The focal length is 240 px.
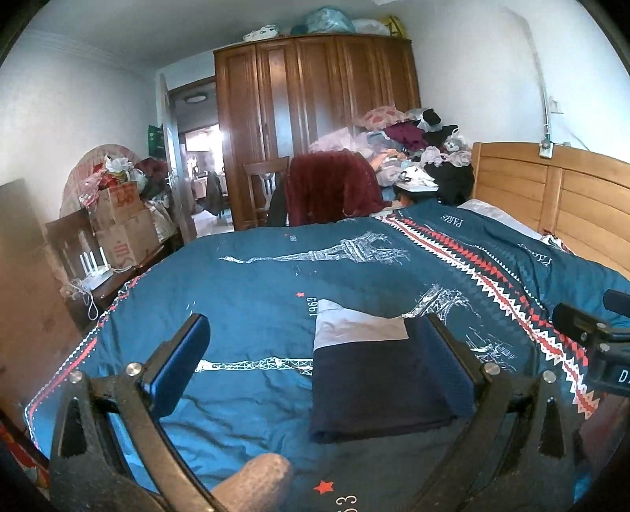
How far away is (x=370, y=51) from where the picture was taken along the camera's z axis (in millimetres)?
1619

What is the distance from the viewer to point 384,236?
1.112 metres

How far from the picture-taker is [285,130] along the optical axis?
193.0cm

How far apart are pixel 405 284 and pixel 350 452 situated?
1.757 feet

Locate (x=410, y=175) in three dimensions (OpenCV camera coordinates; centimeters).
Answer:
(67.8, -51.5, 149.8)

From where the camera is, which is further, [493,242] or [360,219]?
[360,219]

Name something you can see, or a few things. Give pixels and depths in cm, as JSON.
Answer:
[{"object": "bed", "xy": [275, 284], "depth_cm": 80.4}, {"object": "folded garment", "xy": [378, 378], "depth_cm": 39.8}]

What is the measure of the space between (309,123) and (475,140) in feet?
4.492

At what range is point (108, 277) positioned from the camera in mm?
1194

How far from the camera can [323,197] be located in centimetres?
159.4

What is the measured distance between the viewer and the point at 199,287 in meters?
0.788

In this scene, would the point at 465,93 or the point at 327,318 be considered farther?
the point at 465,93

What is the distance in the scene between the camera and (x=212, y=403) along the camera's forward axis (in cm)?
38.2

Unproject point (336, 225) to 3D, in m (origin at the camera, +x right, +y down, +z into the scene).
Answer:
(0.143, -0.144, 1.327)

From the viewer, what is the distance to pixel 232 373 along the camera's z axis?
0.458 metres

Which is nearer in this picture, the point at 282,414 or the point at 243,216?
the point at 282,414

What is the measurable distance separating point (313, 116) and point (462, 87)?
50.65 inches

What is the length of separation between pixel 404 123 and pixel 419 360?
1793 mm
